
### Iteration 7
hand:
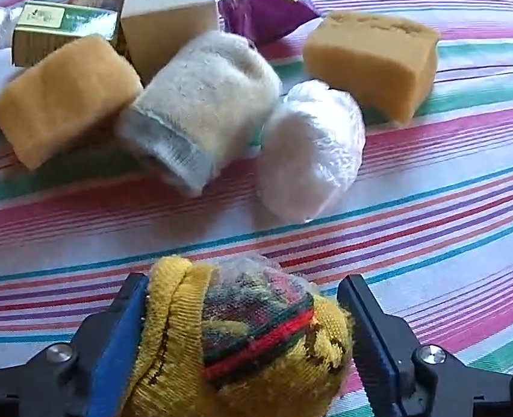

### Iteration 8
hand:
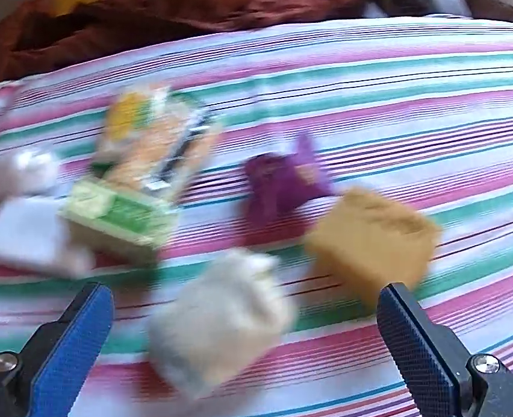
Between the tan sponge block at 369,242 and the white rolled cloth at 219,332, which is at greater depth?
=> the tan sponge block
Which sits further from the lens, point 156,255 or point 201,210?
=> point 201,210
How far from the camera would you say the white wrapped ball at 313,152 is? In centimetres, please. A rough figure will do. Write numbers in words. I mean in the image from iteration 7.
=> fourteen centimetres
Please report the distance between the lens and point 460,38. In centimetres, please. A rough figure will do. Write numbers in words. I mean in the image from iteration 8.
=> thirty-six centimetres
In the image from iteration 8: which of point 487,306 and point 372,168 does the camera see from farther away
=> point 372,168
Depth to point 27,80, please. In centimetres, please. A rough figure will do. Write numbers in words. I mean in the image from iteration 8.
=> forty centimetres
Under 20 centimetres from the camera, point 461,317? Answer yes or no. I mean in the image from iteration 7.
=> yes
